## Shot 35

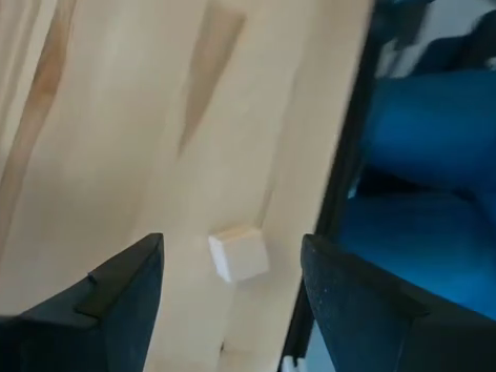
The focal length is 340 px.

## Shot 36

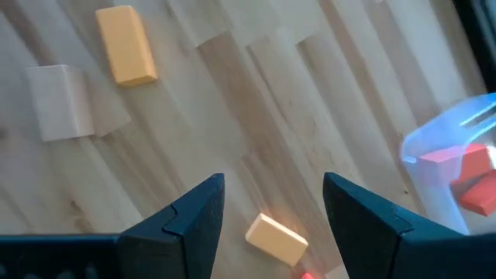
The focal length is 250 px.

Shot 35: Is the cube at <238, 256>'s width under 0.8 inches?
No
